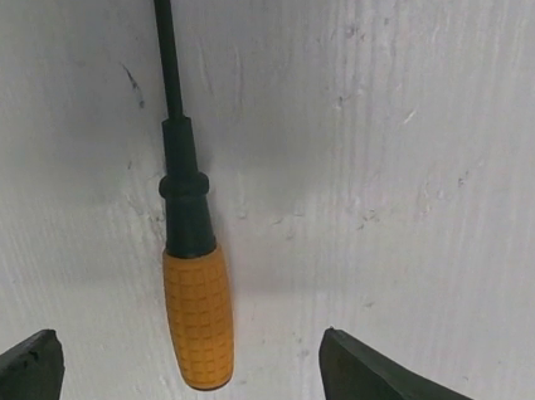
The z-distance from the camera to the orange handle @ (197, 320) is 180 millimeters.
